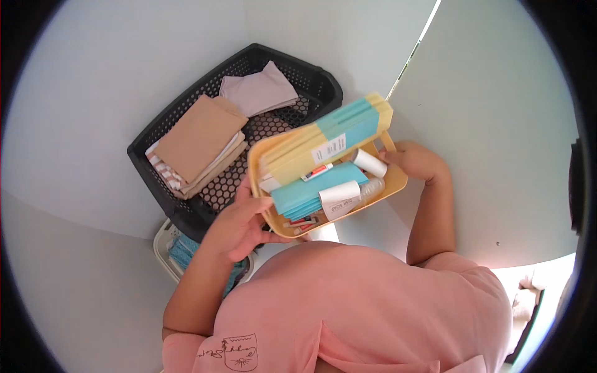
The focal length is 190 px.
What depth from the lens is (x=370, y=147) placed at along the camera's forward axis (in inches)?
13.57

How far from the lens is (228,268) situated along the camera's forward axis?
251mm

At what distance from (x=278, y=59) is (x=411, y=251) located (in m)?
0.631

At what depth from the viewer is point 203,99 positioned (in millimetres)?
469

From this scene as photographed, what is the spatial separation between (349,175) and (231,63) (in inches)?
19.57

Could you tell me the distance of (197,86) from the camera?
0.450 m

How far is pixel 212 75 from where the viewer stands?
46.3cm

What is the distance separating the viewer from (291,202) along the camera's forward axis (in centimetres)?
30.5

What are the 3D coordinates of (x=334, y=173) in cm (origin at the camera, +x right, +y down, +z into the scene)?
(7.2, -2.3, 32.7)

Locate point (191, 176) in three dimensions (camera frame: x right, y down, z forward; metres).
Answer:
(-0.245, -0.026, 0.418)

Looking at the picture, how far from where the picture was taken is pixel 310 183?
32.1 centimetres

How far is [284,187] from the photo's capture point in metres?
0.333

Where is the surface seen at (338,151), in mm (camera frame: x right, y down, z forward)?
(77, -61, 314)

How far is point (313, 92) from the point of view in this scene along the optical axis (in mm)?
529

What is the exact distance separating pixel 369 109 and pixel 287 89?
338 millimetres
